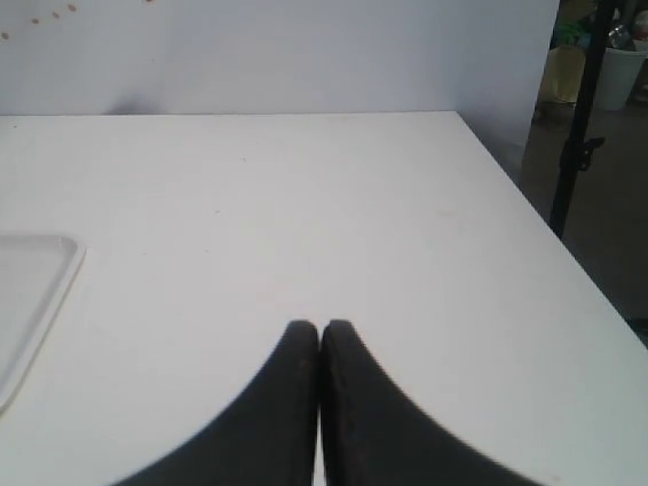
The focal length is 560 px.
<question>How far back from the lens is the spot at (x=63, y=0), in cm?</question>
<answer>60.5</answer>
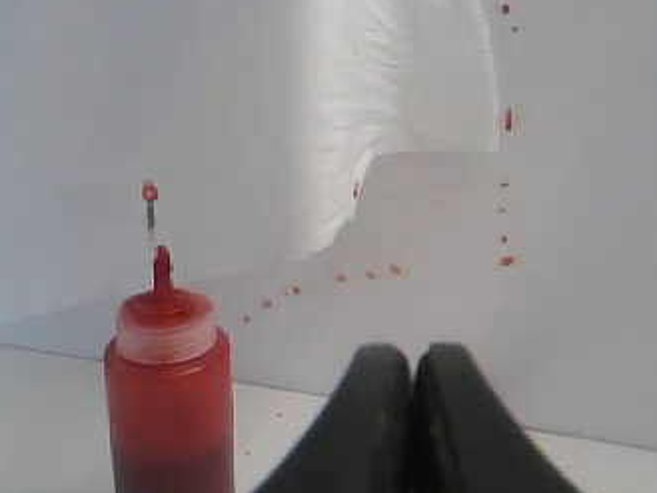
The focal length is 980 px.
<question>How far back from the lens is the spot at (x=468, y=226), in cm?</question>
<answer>68.9</answer>
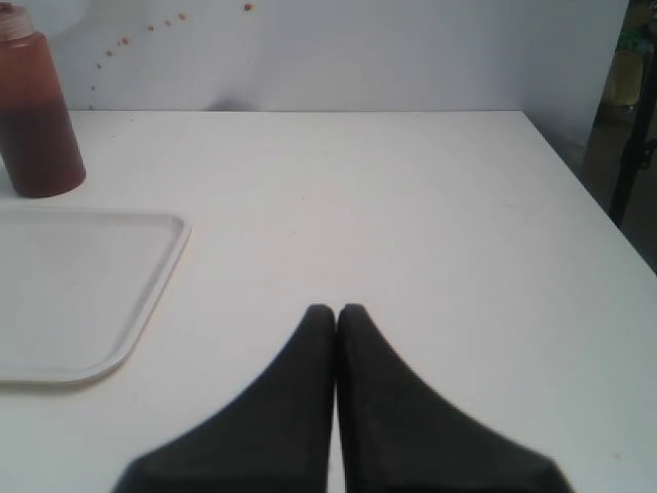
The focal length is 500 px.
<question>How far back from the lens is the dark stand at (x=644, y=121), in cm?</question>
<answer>80.5</answer>
